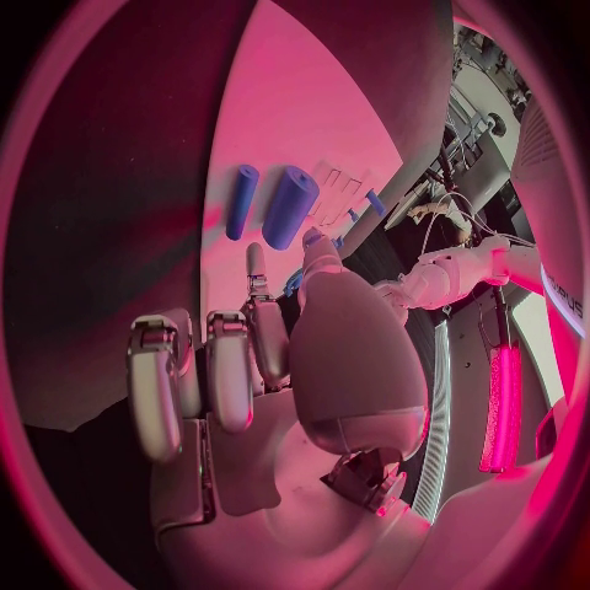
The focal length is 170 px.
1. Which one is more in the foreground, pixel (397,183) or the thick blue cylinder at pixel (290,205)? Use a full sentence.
Of the two, pixel (397,183) and the thick blue cylinder at pixel (290,205), the one nearest the camera is the thick blue cylinder at pixel (290,205).
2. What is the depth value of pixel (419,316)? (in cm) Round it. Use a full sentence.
From where the picture was taken, pixel (419,316) is about 218cm away.
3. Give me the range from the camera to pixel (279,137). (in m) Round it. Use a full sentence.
From the viewpoint of this photo, pixel (279,137) is 0.09m away.
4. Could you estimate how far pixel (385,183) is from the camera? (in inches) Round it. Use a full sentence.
The range from the camera to pixel (385,183) is 12in.
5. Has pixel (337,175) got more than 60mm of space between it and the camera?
yes
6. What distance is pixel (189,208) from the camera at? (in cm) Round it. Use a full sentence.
The estimated depth of pixel (189,208) from the camera is 10cm.
